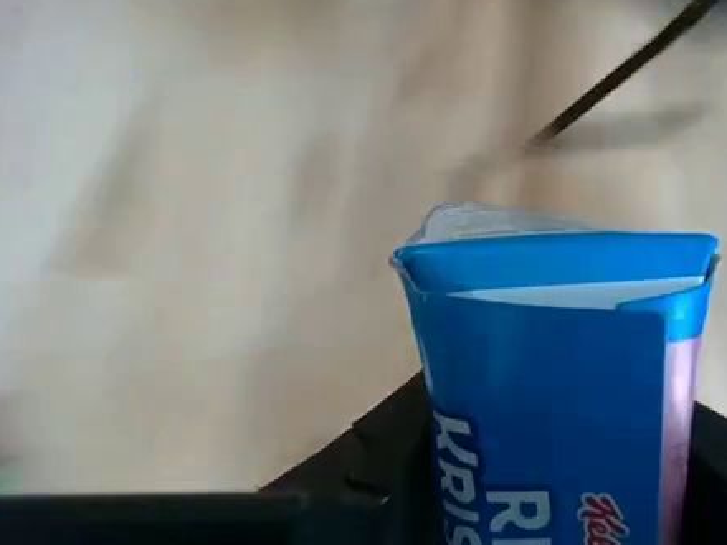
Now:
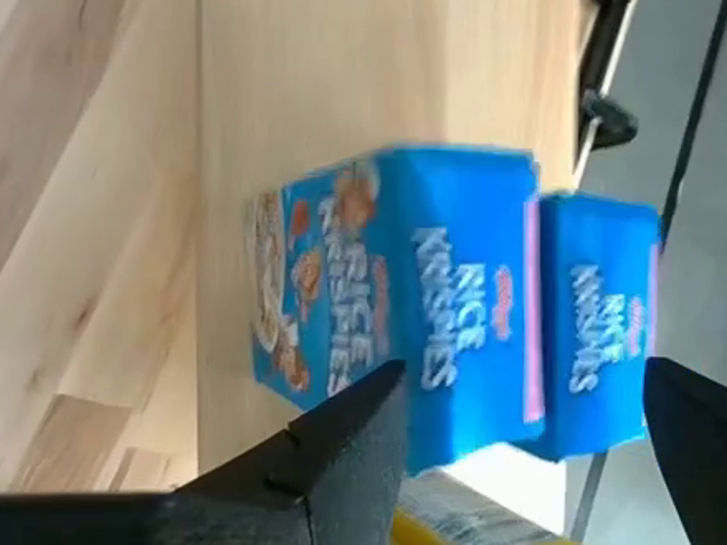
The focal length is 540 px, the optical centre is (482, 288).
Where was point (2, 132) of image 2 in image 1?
hidden
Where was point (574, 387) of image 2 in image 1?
out of view
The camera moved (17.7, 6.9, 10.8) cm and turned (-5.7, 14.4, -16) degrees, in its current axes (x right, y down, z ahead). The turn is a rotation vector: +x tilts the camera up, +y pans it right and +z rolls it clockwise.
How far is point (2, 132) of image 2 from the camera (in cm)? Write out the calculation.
In image 1: hidden, so can't triangulate
Depth ≈ 27.0 cm
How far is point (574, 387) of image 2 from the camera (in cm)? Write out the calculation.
In image 1: out of view, so can't triangulate
Depth ≈ 14.3 cm
